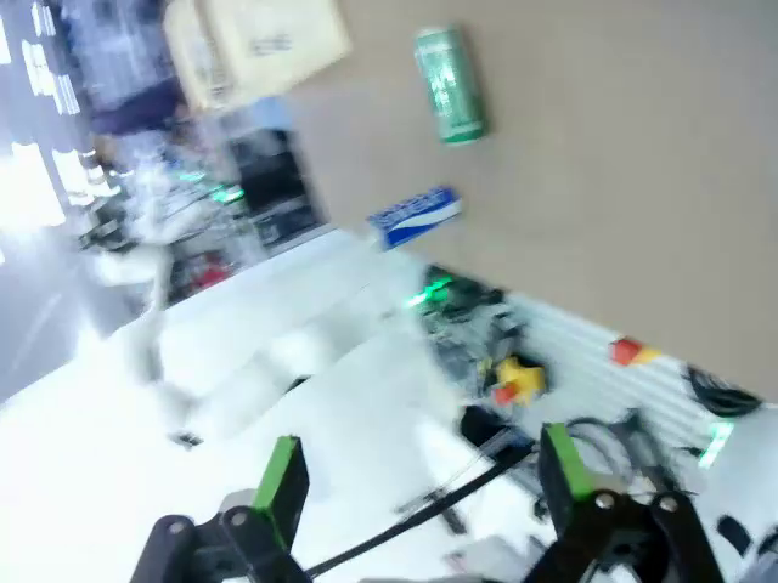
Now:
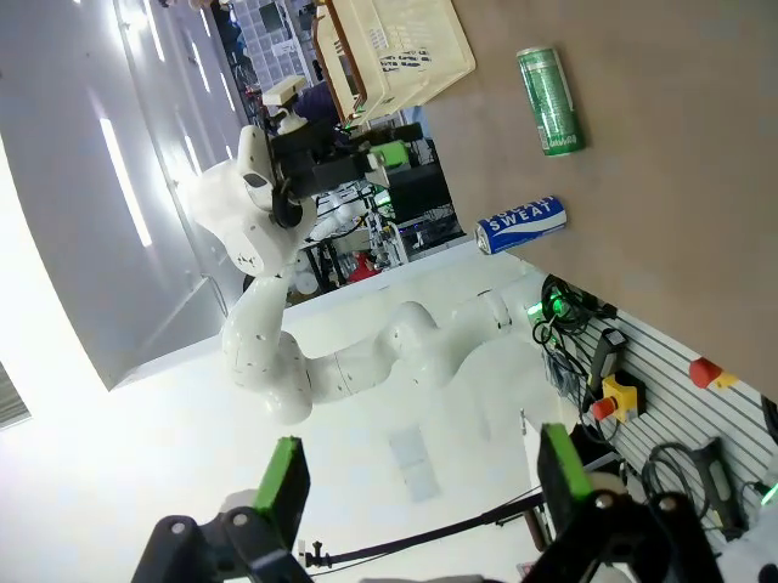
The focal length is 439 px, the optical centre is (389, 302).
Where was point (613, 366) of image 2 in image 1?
[509, 349]
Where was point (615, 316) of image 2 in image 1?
[503, 301]
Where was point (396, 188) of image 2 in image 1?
[247, 182]
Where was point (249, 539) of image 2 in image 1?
on the gripper
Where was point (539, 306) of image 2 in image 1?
[422, 297]
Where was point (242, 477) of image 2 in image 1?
[134, 509]
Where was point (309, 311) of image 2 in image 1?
[173, 324]
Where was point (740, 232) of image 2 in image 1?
[675, 219]
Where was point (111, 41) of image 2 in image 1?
out of view
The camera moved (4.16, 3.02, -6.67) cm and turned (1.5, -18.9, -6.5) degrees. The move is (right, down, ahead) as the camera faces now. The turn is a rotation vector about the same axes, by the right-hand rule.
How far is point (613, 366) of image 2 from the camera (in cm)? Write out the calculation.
Match in image 1: (509, 349)
Lens distortion: too large to triangulate
Estimated depth ≈ 78.3 cm
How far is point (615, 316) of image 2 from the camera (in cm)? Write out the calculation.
Match in image 1: (503, 301)
Lens distortion: too large to triangulate
Estimated depth ≈ 76.5 cm
